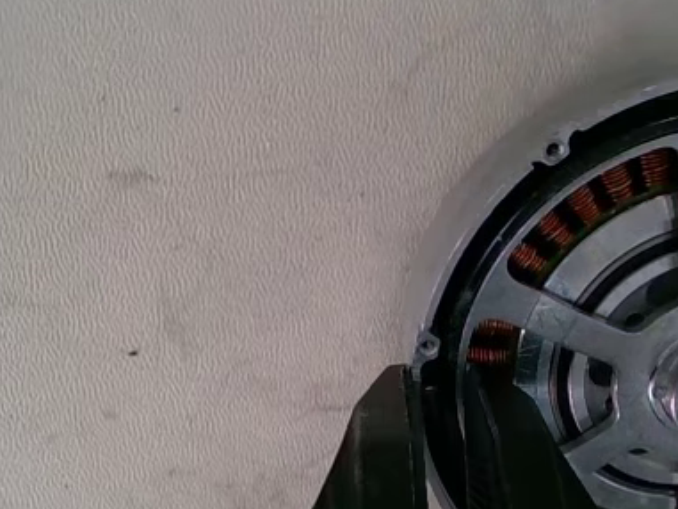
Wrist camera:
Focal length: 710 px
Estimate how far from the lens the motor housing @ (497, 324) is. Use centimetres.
About 10.5 cm from the camera.
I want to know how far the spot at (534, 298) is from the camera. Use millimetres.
I'd say 101 mm.
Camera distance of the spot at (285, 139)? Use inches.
It's about 5.5 in away.
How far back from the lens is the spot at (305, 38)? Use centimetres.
It's roughly 13.5 cm from the lens.
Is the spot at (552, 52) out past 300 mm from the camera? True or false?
false
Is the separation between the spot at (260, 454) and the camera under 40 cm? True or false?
true
